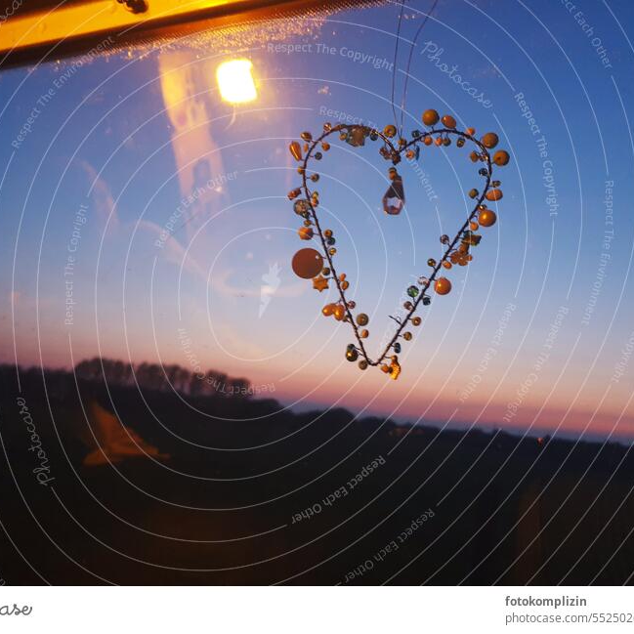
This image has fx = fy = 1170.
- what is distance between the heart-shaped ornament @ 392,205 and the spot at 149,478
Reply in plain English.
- As the crow flies, the heart-shaped ornament @ 392,205 to the spot at 149,478 is 20.5 cm.
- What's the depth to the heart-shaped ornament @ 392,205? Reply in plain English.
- The camera sees the heart-shaped ornament @ 392,205 at a depth of 65.5 cm.
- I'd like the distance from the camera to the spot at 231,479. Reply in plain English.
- From the viewpoint of this photo, the spot at 231,479 is 66.1 cm away.
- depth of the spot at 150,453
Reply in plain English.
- As far as I can tell, the spot at 150,453 is 65.8 cm from the camera.
